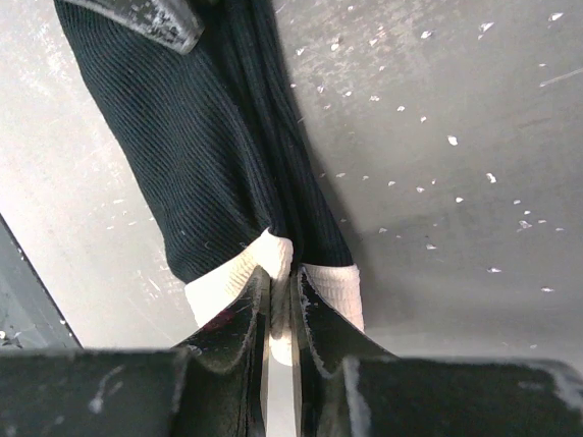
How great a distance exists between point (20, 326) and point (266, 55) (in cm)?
29.0

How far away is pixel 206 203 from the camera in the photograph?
0.456ft

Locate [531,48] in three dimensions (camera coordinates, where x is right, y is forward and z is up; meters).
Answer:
(0.062, 0.101, 0.044)

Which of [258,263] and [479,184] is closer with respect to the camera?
[479,184]

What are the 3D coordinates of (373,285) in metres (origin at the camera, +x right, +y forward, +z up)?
(0.031, 0.151, -0.025)

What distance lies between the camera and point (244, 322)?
91mm

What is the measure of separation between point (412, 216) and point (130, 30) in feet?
0.38

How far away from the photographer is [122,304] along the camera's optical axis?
23.3 cm

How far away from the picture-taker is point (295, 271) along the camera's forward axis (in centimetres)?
13.5

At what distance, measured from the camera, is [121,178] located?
191 millimetres

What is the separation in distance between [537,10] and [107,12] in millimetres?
115

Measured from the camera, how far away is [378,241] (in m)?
0.14

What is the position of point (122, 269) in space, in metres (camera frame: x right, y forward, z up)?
(-0.093, 0.220, -0.028)

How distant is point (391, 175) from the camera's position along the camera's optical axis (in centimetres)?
13.1

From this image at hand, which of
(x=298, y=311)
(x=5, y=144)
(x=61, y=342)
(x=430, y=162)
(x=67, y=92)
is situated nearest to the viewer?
(x=298, y=311)

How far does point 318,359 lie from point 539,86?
0.300 ft

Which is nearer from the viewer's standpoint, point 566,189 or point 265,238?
point 566,189

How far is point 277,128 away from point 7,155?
183 mm

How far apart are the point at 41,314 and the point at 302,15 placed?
0.27 meters

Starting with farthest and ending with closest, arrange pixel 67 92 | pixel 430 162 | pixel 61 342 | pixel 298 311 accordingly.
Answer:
1. pixel 61 342
2. pixel 67 92
3. pixel 430 162
4. pixel 298 311

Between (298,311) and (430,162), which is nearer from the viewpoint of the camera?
(298,311)

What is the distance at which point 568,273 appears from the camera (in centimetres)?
11.8

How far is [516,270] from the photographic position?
0.409 ft
